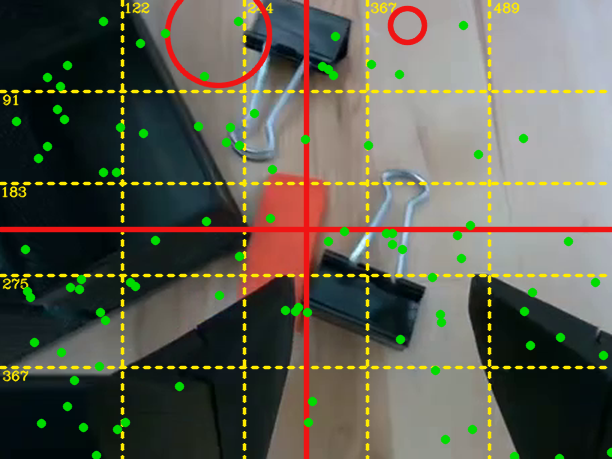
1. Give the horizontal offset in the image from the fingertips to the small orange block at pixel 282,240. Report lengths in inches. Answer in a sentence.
It comes to 1.2 inches left.
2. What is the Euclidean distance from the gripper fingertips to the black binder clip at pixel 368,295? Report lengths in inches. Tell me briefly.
0.7 inches.
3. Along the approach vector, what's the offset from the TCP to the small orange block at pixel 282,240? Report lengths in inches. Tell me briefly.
1.1 inches or so.
